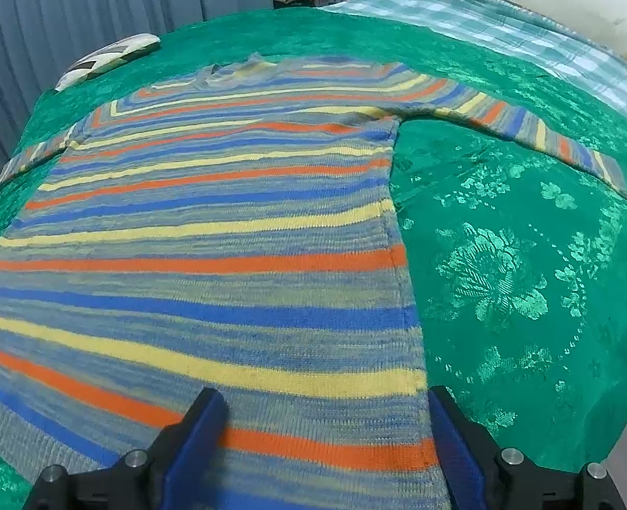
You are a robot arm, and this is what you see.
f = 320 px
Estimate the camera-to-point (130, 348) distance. Approximately 12.7 cm
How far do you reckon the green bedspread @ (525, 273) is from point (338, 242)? Approximately 9.6 cm
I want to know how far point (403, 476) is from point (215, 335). Approximately 9.2 cm
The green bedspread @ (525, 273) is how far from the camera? Approximately 13.6 cm
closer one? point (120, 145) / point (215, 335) Point (215, 335)
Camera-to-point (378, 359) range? Approximately 11.6 cm
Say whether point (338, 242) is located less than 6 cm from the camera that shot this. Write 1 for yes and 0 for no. 0
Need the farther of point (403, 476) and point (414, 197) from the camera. Point (414, 197)
